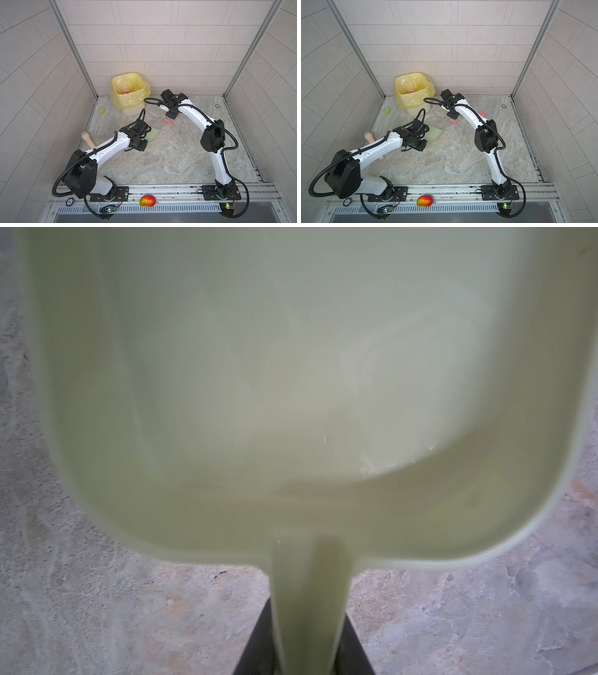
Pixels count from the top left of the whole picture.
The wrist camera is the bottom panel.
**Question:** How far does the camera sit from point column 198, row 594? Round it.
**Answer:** approximately 6 inches

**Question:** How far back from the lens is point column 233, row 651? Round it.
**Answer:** approximately 7 inches

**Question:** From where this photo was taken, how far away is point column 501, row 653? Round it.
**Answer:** approximately 7 inches

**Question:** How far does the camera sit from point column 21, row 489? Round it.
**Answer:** approximately 6 inches

